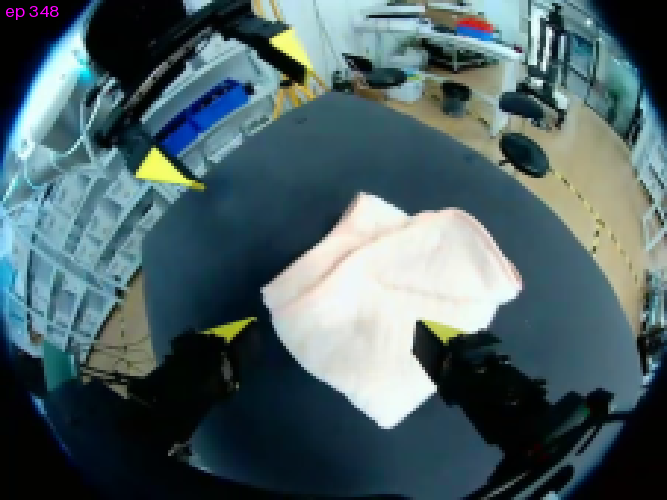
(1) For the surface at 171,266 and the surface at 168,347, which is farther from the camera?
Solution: surface at 171,266
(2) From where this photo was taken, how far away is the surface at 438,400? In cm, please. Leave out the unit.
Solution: 17.3
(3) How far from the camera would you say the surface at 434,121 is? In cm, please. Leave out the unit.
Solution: 137.6
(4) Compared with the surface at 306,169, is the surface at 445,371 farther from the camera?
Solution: no
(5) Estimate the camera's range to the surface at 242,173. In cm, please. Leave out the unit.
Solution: 40.3
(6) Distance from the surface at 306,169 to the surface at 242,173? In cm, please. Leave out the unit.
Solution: 15.2
